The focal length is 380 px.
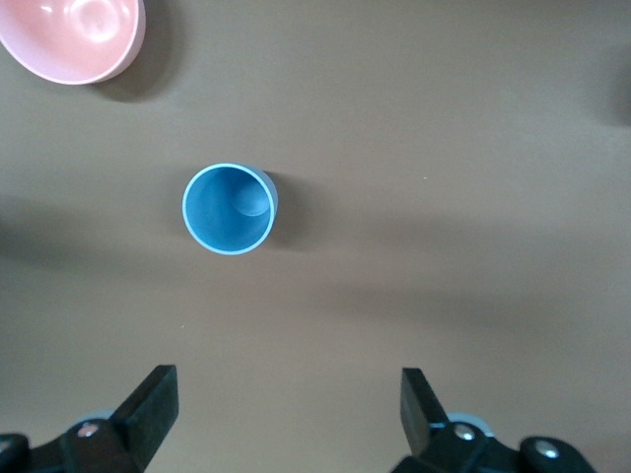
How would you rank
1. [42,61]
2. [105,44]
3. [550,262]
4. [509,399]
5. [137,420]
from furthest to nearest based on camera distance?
[509,399] → [550,262] → [105,44] → [42,61] → [137,420]

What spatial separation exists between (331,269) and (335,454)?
10.38 inches

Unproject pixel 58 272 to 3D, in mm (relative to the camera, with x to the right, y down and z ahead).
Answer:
(-312, 41, 455)

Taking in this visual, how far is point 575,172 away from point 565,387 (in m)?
0.27

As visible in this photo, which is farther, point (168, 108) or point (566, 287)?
point (566, 287)

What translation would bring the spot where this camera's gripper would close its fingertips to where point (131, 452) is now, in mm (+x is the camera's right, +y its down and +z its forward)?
(-45, 4, -51)

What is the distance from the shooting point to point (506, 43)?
38.3 centimetres

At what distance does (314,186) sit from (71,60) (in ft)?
0.90

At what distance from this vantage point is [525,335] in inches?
18.14

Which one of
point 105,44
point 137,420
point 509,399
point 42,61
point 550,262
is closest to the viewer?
point 137,420

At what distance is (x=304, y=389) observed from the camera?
0.49 metres

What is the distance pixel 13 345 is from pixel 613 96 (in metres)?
0.76

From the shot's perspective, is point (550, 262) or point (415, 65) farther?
point (550, 262)

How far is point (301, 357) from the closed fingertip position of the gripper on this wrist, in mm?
324

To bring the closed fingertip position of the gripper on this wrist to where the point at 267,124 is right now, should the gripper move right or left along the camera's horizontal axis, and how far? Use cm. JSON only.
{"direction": "left", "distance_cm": 4.3}

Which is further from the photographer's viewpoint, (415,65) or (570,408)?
(570,408)

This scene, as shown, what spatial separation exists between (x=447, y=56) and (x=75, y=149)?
16.17 inches

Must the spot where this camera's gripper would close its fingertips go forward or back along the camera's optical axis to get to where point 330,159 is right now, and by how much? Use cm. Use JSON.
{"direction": "forward", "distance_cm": 25.1}

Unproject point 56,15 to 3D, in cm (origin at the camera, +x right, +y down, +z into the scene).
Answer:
(-25.6, -21.9, 37.1)

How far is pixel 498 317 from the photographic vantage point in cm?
45.6

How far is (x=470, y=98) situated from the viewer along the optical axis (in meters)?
0.40

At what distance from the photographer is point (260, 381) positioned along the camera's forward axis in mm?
485

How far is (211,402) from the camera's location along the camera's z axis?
49.4cm

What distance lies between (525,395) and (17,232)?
2.142 feet

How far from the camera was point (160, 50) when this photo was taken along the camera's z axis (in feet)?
1.28

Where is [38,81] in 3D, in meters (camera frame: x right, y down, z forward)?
(-0.297, -0.167, 0.402)

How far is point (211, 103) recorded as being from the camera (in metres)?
0.40
